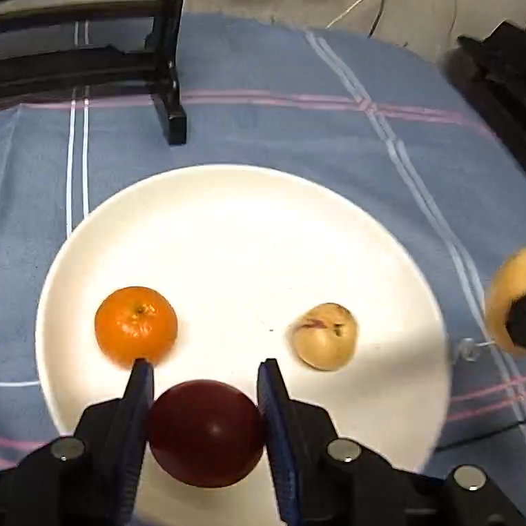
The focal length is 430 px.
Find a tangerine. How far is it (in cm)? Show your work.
Location: (136, 319)
Endpoints: (95, 332), (176, 319)
Size in pixels = √((176 - 95)² + (332 - 319)²) = 82 px
Physical size ≈ 4.4 cm
Depth = focal length × physical size / size in pixels = 430 × 4.4 / 82 = 23.1 cm
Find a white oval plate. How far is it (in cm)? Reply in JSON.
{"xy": [244, 248], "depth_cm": 29.9}
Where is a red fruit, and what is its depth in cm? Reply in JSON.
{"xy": [205, 432], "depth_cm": 10.3}
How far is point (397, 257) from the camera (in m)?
0.286
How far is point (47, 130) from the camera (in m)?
0.361
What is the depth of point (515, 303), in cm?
10.6
